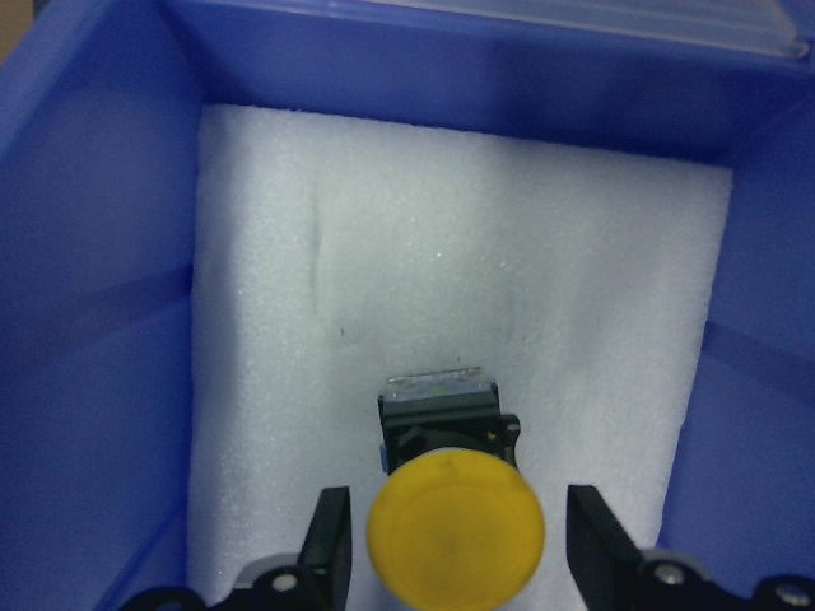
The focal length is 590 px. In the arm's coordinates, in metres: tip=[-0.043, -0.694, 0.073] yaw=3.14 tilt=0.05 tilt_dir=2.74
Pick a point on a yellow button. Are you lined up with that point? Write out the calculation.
Yellow button: at (456, 528)
Spot straight below the gripper: (456, 519)
Offset right in the picture: about -0.004 m
Offset up in the picture: about 0.017 m
Picture right, in the arm's axes = (cos(yaw), sin(yaw)) = (cos(3.14), sin(3.14)) = (-1.000, 0.002)
Picture up, in the arm's axes = (-sin(yaw), cos(yaw)) = (-0.002, -1.000)
Move = offset right * picture right + offset up * picture up = -0.004 * (-1.000, 0.002) + 0.017 * (-0.002, -1.000) = (0.004, -0.017) m
New position = tip + move = (-0.043, -0.694) + (0.004, -0.017) = (-0.039, -0.711) m
Length of the move = sqrt(0.004^2 + (-0.017)^2) = 0.017 m
Lined up (within 0.02 m)? 0.017 < 0.02, so yes
